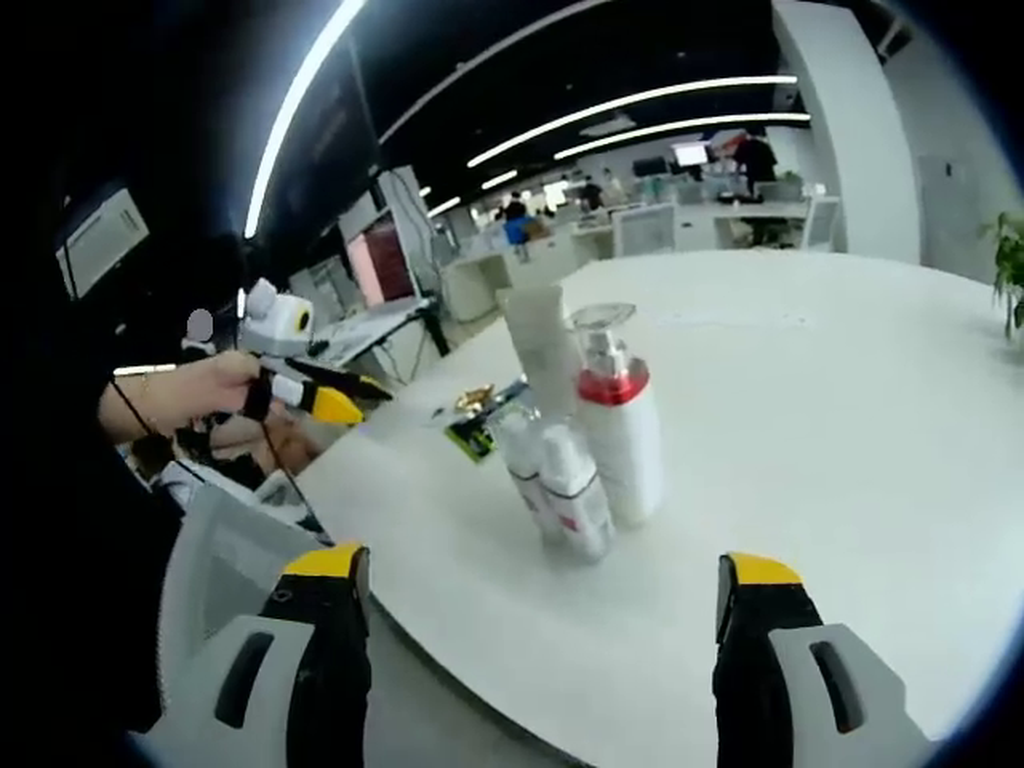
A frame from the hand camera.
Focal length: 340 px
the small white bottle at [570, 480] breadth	34 mm
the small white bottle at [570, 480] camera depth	187 mm
